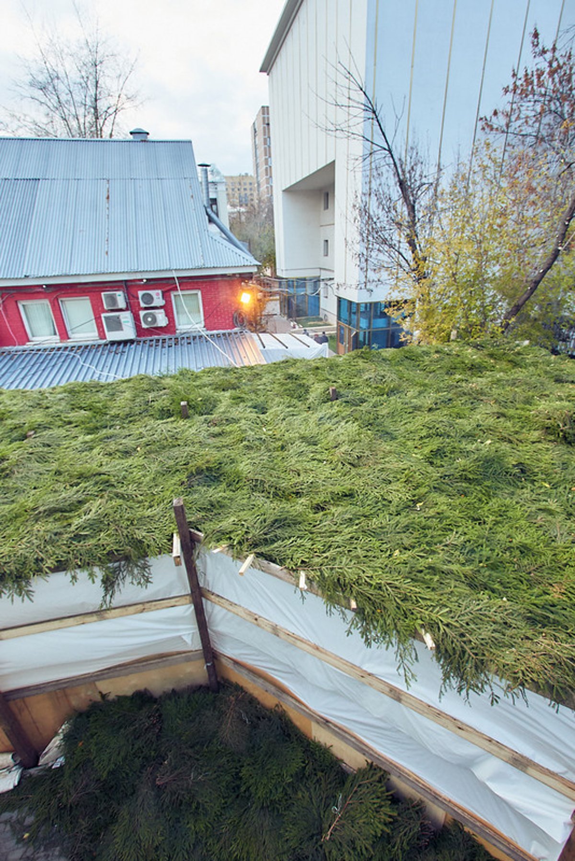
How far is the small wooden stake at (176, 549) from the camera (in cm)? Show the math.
Edge pixels: (175, 533), (177, 566)
Actual span ≈ 21.9 cm
Span in pixels = √((177 - 175)² + (566 - 533)²) = 33 px
Focal length ≈ 380 px
Distance = focal length · actual span / span in pixels = 380 · 21.9 / 33 = 252.2 cm
